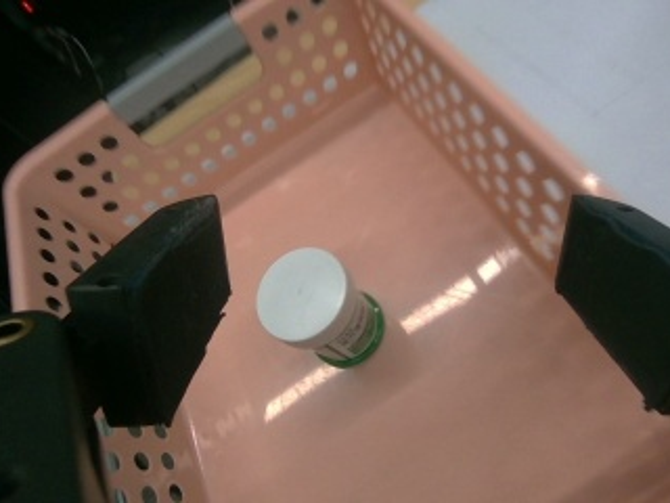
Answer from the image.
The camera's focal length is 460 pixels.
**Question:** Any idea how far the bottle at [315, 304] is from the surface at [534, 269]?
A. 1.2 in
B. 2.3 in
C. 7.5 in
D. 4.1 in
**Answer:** D

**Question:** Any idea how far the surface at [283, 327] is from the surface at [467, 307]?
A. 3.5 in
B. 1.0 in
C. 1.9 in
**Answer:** A

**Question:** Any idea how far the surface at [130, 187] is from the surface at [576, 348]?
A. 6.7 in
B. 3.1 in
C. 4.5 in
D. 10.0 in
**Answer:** D

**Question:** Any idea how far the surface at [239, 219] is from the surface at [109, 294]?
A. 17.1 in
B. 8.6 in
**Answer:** B

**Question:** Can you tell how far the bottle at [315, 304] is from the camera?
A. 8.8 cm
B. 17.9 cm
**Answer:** B

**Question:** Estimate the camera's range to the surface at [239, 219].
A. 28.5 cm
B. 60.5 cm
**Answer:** A

